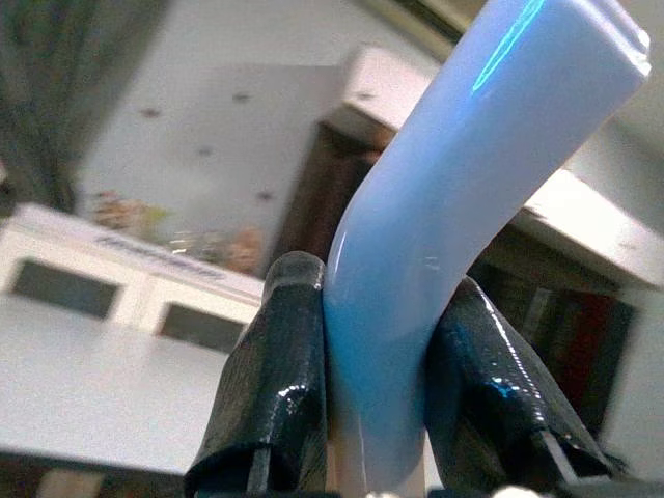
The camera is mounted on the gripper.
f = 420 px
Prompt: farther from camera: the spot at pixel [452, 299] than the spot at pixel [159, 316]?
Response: No

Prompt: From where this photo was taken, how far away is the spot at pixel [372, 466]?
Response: 76 mm

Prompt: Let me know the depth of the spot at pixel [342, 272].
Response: 70 mm

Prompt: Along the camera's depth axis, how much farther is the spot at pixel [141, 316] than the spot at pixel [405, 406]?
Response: 891 mm

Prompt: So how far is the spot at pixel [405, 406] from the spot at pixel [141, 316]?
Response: 1006 mm

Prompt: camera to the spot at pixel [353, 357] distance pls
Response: 69 mm

